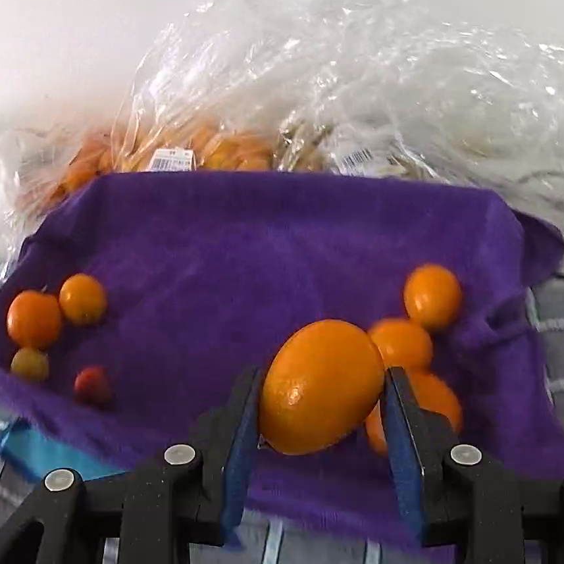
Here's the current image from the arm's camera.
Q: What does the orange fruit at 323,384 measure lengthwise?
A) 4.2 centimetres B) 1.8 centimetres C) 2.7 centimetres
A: A
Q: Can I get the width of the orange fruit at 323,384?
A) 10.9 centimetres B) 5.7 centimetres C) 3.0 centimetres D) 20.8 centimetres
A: C
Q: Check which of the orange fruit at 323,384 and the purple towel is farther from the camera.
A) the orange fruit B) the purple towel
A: B
